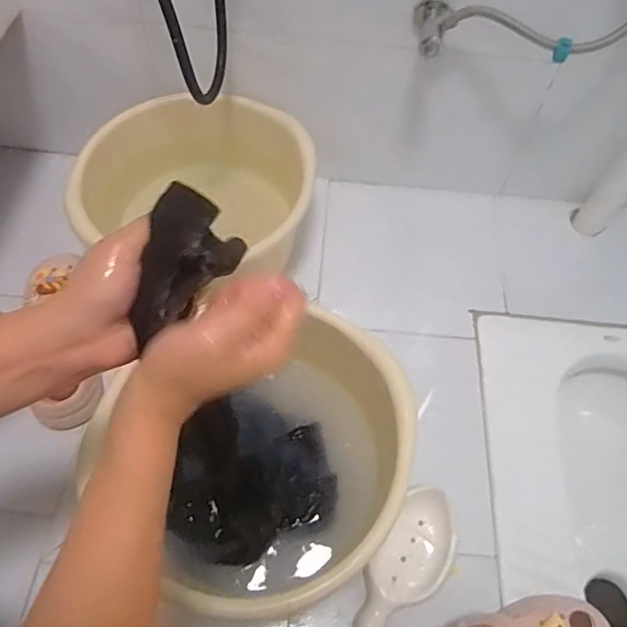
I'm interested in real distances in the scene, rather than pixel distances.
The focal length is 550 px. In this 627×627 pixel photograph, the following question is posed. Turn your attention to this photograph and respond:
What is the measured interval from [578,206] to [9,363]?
3.118 ft

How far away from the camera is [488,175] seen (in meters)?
0.977

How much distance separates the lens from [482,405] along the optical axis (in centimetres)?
80.4

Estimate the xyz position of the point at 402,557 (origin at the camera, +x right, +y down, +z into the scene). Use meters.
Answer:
(0.104, 0.284, 0.662)

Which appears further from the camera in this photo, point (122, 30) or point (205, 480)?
point (122, 30)

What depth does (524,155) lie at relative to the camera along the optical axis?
0.924m

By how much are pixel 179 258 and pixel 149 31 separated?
2.208ft

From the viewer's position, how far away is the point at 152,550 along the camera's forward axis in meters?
0.303

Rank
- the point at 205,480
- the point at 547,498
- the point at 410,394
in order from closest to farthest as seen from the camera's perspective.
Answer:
the point at 410,394 < the point at 205,480 < the point at 547,498

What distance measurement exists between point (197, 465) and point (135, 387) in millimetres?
408

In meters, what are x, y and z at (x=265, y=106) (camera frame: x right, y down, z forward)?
(-0.074, -0.320, 0.818)

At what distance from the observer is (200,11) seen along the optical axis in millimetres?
756

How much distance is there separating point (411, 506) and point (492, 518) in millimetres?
130

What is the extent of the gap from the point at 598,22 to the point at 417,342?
501 millimetres

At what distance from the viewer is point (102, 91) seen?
3.099 feet

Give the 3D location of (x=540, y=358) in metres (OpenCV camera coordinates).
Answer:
(0.350, 0.068, 0.844)

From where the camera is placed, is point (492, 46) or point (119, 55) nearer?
point (492, 46)

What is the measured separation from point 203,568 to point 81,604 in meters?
0.387

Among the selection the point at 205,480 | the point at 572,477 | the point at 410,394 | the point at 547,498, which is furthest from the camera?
the point at 572,477

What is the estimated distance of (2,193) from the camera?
1022 millimetres

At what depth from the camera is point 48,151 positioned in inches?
41.24

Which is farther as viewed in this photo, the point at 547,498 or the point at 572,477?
the point at 572,477

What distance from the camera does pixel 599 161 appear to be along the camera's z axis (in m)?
0.889
